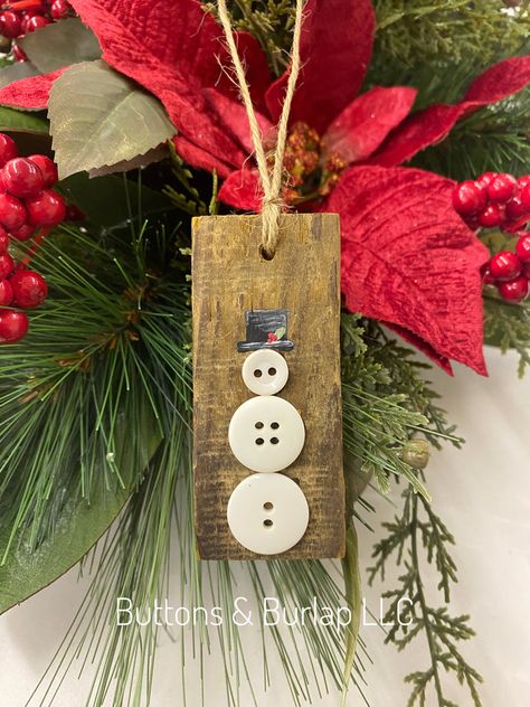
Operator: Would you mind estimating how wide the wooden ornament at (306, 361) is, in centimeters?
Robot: About 3.6cm across.
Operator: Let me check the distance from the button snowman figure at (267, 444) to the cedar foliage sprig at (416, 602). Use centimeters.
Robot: It comes to 9.5cm.
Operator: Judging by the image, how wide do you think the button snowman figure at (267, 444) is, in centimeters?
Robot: Best guess: 1.9cm.
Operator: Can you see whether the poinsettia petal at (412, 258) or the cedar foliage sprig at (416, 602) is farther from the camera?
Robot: The cedar foliage sprig.
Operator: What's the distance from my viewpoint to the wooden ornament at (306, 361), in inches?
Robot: I'd say 10.3in.
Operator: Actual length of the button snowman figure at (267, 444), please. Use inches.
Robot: It's about 2.4in long.
